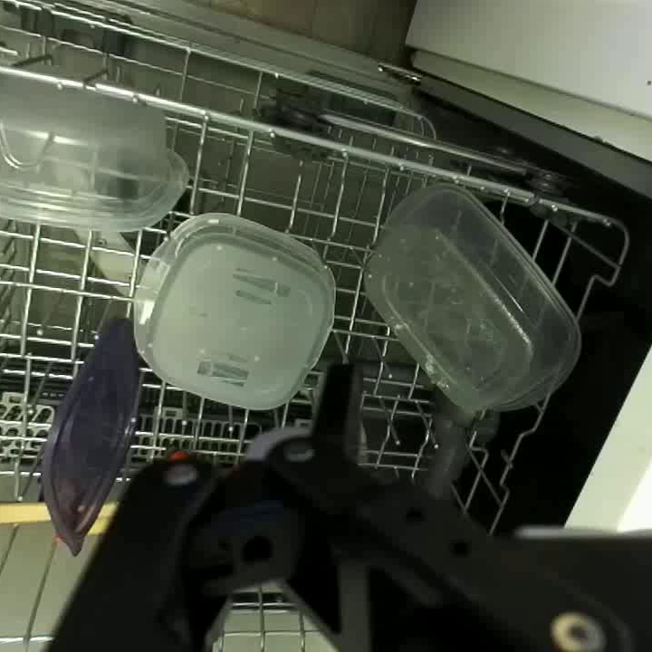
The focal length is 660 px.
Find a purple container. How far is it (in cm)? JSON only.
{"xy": [98, 429], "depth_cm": 51.8}
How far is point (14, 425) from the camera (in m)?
0.791
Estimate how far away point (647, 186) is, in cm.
45.8
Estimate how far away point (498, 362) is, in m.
0.572
